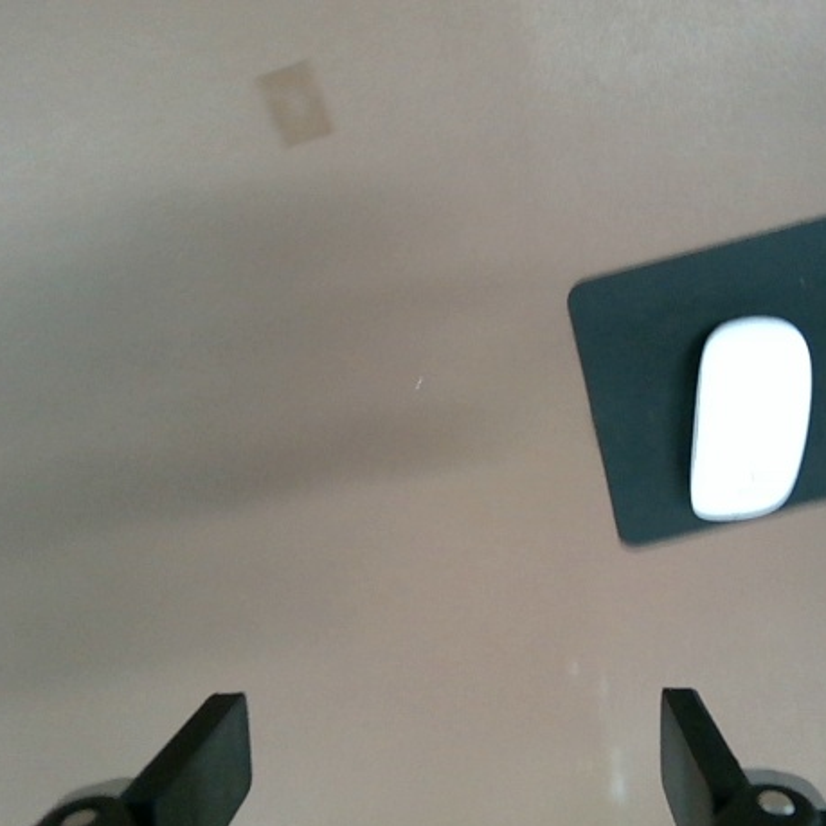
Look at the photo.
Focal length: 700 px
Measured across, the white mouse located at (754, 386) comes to 5.9 cm.
